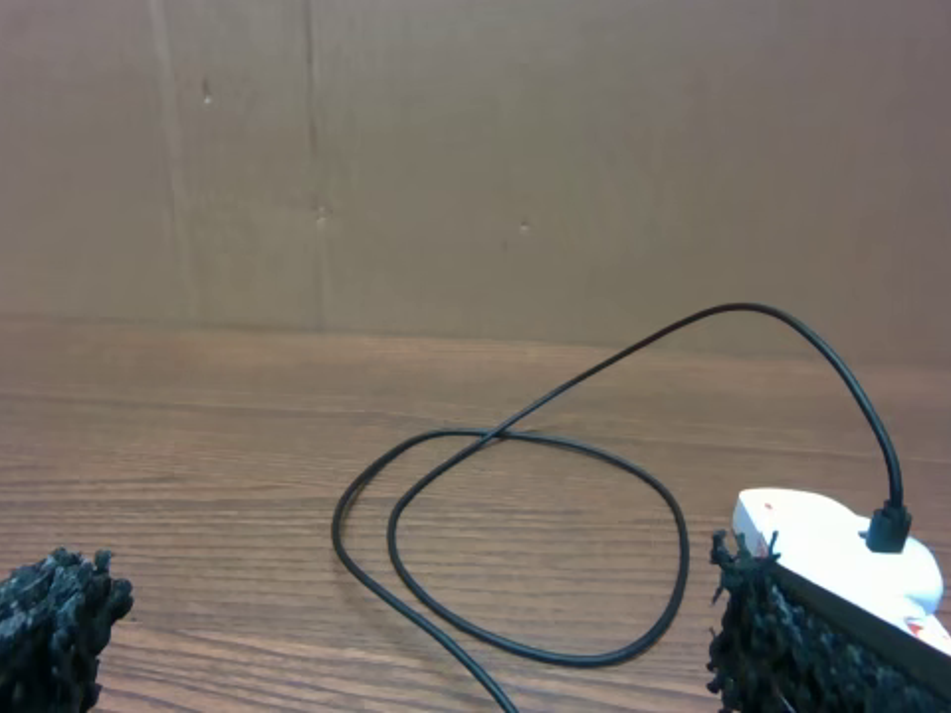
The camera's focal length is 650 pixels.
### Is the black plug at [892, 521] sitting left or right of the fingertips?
Right

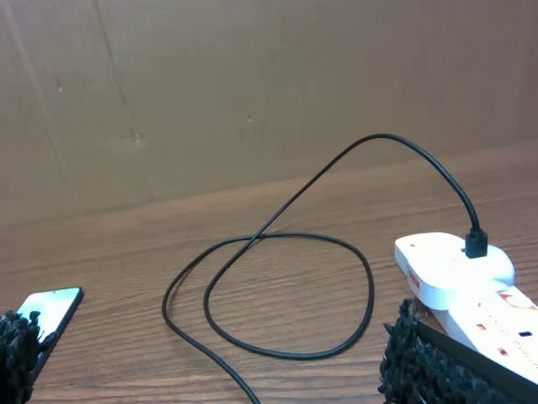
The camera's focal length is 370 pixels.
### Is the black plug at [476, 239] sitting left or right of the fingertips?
Right

